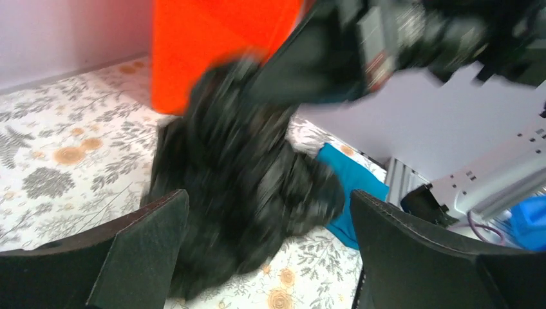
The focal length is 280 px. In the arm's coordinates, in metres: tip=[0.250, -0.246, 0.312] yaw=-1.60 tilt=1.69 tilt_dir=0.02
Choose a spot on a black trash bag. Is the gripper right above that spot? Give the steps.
Black trash bag: pixel (266, 192)
Spot straight below the gripper: below the picture
Error right in the picture ≈ 0.011 m
Error up in the picture ≈ 0.029 m
Picture right, in the arm's axes = (cos(yaw), sin(yaw)) = (cos(-1.60), sin(-1.60)) = (-0.029, -1.000)
Picture up, in the arm's axes = (-sin(yaw), cos(yaw)) = (1.000, -0.029)
Move = error right * picture right + error up * picture up = 0.011 * (-0.029, -1.000) + 0.029 * (1.000, -0.029) = (0.029, -0.012) m
Goal = tip + move = (0.250, -0.246) + (0.029, -0.012) = (0.279, -0.258) m
Length of the move = sqrt(0.029^2 + (-0.012)^2) = 0.031 m
Lined up (within 0.02 m)? 0.031 >= 0.02, so no
